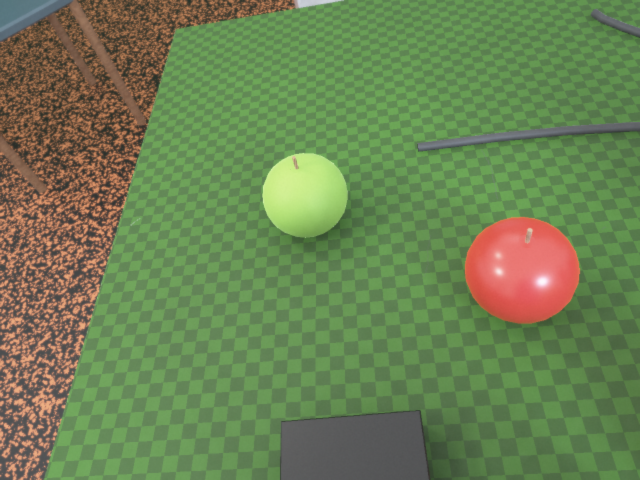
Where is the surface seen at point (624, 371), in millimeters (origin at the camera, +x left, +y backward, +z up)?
(-168, -283, -73)

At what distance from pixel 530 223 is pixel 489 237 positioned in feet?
0.08

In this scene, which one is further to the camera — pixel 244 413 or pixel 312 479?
pixel 244 413

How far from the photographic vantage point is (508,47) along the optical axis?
0.47 m

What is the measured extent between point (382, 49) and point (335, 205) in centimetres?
22.8

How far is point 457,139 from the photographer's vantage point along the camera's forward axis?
1.309 feet

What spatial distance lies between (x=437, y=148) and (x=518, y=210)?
8.2cm

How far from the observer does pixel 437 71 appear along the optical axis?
1.518 ft

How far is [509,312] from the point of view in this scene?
0.923 feet

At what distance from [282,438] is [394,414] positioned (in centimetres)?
6.0

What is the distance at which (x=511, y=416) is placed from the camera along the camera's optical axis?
10.99 inches

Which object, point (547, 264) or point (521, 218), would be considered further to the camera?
point (521, 218)

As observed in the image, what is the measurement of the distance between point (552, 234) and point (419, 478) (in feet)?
0.48

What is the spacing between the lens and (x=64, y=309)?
4.315 feet

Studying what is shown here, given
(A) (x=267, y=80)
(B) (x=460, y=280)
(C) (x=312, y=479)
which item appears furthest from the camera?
(A) (x=267, y=80)

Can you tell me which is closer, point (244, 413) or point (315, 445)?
point (315, 445)

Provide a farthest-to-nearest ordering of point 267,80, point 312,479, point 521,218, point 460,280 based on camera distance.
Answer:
point 267,80, point 460,280, point 521,218, point 312,479

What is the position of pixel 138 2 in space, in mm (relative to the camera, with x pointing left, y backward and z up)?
(798, -2252, 1044)

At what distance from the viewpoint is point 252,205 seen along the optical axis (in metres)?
0.41

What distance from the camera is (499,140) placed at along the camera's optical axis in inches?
15.57

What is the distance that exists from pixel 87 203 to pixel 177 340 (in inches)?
53.10

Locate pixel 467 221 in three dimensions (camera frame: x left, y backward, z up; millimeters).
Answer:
(-104, -360, 13)

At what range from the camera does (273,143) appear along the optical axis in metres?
0.44
